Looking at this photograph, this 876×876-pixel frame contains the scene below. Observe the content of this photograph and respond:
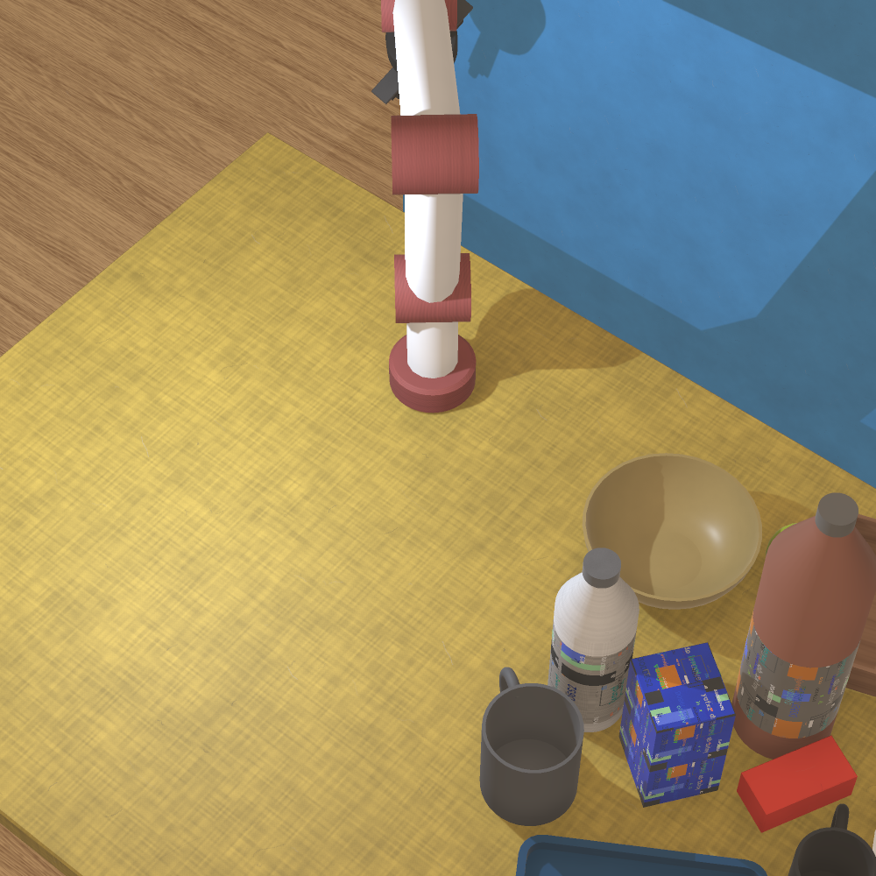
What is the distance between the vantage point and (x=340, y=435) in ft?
6.441

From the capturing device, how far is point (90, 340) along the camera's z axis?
2034mm

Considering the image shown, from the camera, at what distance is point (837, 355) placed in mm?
2224

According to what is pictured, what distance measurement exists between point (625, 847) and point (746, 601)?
0.912ft

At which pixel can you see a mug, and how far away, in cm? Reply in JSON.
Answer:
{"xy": [530, 743], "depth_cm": 176.0}

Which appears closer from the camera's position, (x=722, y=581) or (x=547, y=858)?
(x=547, y=858)

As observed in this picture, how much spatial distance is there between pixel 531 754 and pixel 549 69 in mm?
817

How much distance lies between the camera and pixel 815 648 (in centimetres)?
160.8

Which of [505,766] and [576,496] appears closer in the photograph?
[505,766]

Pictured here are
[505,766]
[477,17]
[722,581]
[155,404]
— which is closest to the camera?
[505,766]

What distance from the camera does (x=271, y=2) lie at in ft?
10.650

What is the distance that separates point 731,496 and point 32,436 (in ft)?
2.169

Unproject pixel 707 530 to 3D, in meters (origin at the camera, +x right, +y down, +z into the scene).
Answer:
(0.247, 0.085, 1.886)

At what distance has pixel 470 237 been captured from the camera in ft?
8.298

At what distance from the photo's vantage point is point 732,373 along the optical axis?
93.11 inches

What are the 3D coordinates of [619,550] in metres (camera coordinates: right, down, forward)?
(0.166, 0.103, 1.877)

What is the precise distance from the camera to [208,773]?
174.6cm

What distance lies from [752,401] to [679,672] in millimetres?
774

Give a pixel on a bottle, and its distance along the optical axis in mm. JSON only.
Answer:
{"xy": [594, 639], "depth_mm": 1653}
